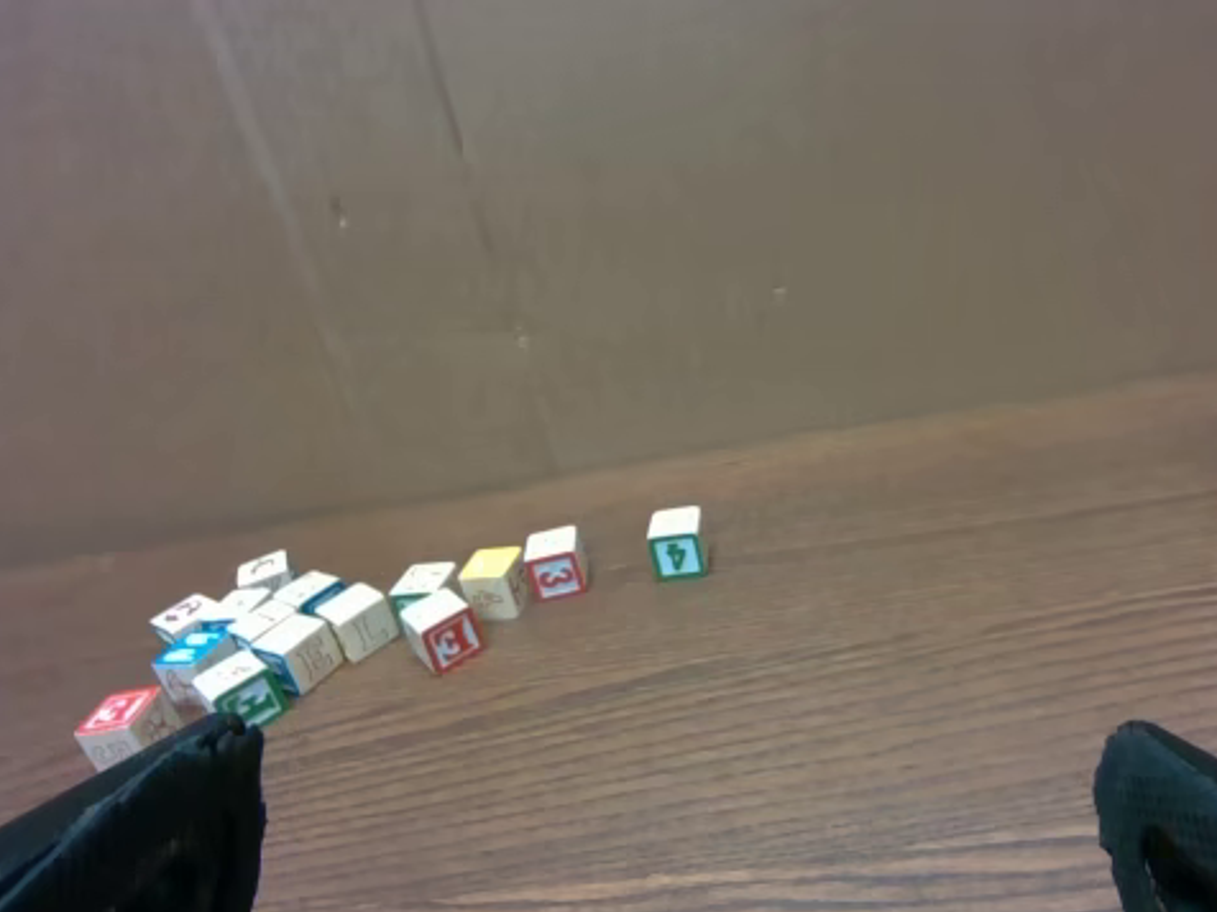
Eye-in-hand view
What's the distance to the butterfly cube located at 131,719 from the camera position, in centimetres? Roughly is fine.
The depth is 41 cm.
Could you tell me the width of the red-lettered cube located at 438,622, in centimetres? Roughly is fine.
roughly 3 cm
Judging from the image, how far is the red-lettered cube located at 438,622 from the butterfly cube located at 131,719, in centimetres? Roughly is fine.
About 15 cm, straight-line.
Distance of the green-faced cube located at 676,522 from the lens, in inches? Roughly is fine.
Close to 19 in.
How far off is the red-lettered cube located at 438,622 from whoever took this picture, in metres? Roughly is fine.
Close to 0.44 m.
